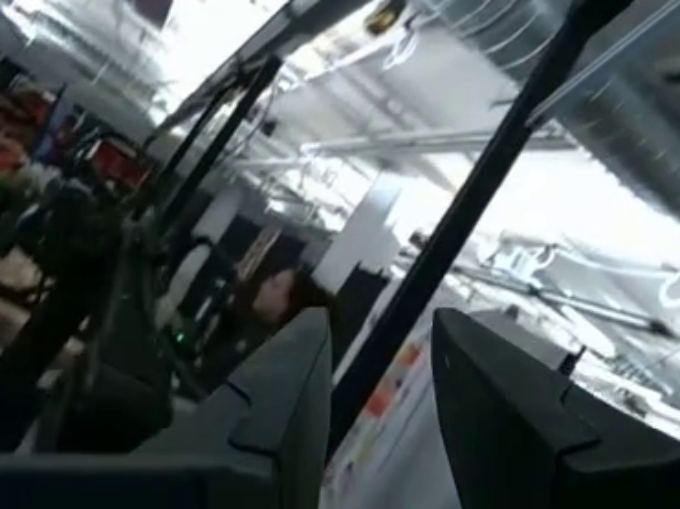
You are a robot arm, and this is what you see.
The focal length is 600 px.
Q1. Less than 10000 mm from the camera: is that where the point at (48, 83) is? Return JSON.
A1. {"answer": true}

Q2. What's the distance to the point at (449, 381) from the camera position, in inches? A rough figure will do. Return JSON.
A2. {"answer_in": 4}

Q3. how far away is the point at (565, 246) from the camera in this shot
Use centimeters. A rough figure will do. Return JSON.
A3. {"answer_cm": 504}

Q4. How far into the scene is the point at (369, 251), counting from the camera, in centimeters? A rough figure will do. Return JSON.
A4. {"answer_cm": 505}

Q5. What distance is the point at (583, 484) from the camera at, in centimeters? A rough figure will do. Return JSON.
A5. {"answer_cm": 6}

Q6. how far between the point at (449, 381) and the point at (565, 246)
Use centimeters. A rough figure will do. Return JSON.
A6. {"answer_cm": 530}

